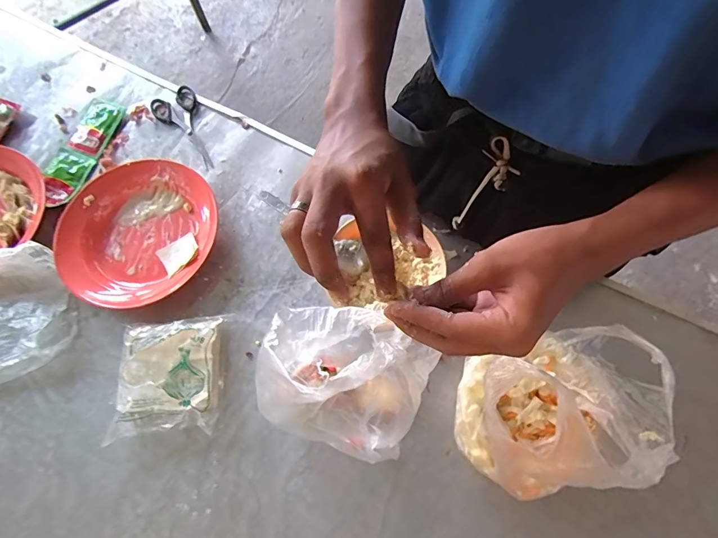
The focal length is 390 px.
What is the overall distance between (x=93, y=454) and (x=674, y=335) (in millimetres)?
690

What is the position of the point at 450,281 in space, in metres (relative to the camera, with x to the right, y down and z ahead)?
(0.064, 0.008, 0.276)

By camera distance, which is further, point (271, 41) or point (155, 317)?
point (271, 41)

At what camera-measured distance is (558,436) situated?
0.947ft

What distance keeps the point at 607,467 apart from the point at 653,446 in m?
0.072

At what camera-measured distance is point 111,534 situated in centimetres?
42.2

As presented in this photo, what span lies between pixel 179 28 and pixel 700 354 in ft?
6.353

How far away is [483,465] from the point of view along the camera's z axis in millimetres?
402

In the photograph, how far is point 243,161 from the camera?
58.7 cm

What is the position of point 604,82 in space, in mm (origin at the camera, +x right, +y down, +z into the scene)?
(145, -110, 233)

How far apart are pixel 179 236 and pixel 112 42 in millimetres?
1540

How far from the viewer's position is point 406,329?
28.8 centimetres

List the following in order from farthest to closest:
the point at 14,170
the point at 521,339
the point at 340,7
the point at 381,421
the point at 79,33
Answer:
the point at 79,33 > the point at 14,170 > the point at 381,421 > the point at 340,7 > the point at 521,339

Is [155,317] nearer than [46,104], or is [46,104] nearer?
[155,317]

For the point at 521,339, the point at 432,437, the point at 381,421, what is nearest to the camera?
the point at 521,339

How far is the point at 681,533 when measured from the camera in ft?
1.354

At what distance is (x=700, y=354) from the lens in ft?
1.534

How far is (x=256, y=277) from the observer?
52.1 cm

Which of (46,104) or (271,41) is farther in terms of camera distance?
(271,41)

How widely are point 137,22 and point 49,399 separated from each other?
1.697m

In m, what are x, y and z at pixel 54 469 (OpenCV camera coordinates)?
(-0.341, 0.224, 0.441)

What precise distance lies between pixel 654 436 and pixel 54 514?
59.6cm

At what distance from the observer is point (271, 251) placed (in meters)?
0.534
